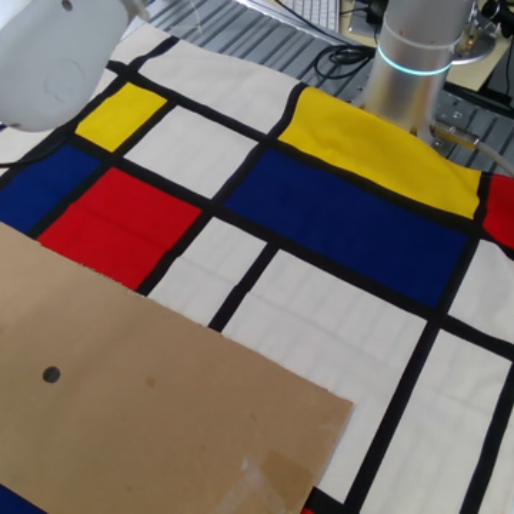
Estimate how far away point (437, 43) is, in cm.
97.3
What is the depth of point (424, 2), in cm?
92.7
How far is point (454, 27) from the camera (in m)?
0.960
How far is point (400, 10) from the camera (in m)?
0.961
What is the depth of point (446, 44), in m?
0.980
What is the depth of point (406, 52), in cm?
99.3
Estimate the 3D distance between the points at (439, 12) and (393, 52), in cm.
10.1
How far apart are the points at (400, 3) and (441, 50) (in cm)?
9.5
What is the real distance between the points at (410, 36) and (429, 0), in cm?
6.3
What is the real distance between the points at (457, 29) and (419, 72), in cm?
8.4
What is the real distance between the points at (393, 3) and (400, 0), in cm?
2.2
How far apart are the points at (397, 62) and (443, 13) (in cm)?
10.8
